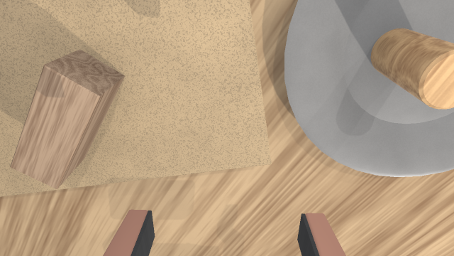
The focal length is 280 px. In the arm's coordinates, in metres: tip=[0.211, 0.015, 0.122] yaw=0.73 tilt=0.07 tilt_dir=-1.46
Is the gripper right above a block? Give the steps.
Block: pixel (64, 116)
Going straight down, the gripper lands at: (232, 137)
Error right in the picture ≈ -0.084 m
Error up in the picture ≈ 0.027 m
Picture right, in the arm's axes = (cos(yaw), sin(yaw)) = (cos(0.73), sin(0.73)) = (0.745, 0.667)
Picture up, in the arm's axes = (-sin(yaw), cos(yaw)) = (-0.667, 0.745)
Move = error right · picture right + error up · picture up = -0.084 · (0.745, 0.667) + 0.027 · (-0.667, 0.745) = (-0.081, -0.036) m
Goal = tip + move = (0.211, 0.015) + (-0.081, -0.036) = (0.130, -0.021) m
Distance to move = √((-0.081)² + (-0.036)²) = 0.089 m
Lined up (within 0.02 m)? 0.089 ≥ 0.02, so no
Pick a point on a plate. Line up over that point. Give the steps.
Plate: pixel (358, 93)
Going straight down, the gripper lands at: (232, 137)
Error right in the picture ≈ 0.085 m
Error up in the picture ≈ 0.023 m
Picture right, in the arm's axes = (cos(yaw), sin(yaw)) = (cos(0.73), sin(0.73)) = (0.745, 0.667)
Picture up, in the arm's axes = (-sin(yaw), cos(yaw)) = (-0.667, 0.745)
Move = error right · picture right + error up · picture up = 0.085 · (0.745, 0.667) + 0.023 · (-0.667, 0.745) = (0.048, 0.074) m
Goal = tip + move = (0.211, 0.015) + (0.048, 0.074) = (0.259, 0.089) m
Distance to move = √(0.048² + 0.074²) = 0.088 m
Lined up already (within 0.02 m)? 0.088 ≥ 0.02, so no
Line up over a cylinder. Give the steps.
Cylinder: pixel (417, 65)
Going straight down, the gripper lands at: (232, 137)
Error right in the picture ≈ 0.087 m
Error up in the picture ≈ 0.057 m
Picture right, in the arm's axes = (cos(yaw), sin(yaw)) = (cos(0.73), sin(0.73)) = (0.745, 0.667)
Picture up, in the arm's axes = (-sin(yaw), cos(yaw)) = (-0.667, 0.745)
Move = error right · picture right + error up · picture up = 0.087 · (0.745, 0.667) + 0.057 · (-0.667, 0.745) = (0.027, 0.100) m
Goal = tip + move = (0.211, 0.015) + (0.027, 0.100) = (0.238, 0.115) m
Distance to move = √(0.027² + 0.100²) = 0.104 m
Lined up already (within 0.02 m)? 0.104 ≥ 0.02, so no
